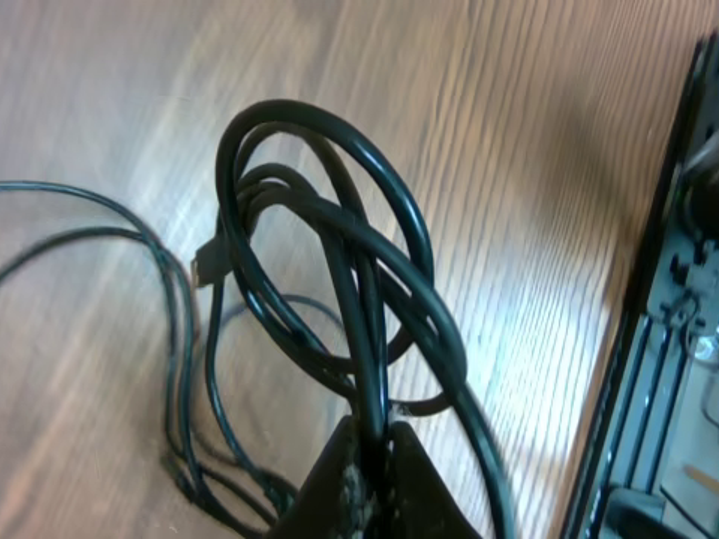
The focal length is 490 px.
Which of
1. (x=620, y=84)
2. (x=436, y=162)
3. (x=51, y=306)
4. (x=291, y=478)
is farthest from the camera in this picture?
(x=620, y=84)

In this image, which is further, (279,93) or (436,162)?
(436,162)

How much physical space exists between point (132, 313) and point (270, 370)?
92 mm

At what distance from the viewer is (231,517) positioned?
1.032 feet

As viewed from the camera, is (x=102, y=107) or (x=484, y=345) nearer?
(x=102, y=107)

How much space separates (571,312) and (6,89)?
0.408 metres

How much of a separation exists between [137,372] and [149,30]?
0.709 feet

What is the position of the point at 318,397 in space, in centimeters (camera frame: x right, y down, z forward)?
(-2.7, 8.6, 33.0)

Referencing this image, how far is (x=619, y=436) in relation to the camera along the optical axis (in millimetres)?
359

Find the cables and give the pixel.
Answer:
(354,225)

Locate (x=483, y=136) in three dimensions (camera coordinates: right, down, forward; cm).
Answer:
(9.3, -9.9, 36.1)

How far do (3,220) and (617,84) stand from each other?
1.472 feet

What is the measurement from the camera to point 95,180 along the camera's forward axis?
306mm

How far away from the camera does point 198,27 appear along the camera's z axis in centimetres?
32.2

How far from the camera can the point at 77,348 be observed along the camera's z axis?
0.989 feet

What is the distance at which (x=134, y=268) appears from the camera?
1.014 feet

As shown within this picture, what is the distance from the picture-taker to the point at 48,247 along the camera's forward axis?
0.984 feet

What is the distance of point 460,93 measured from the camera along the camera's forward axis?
358 millimetres
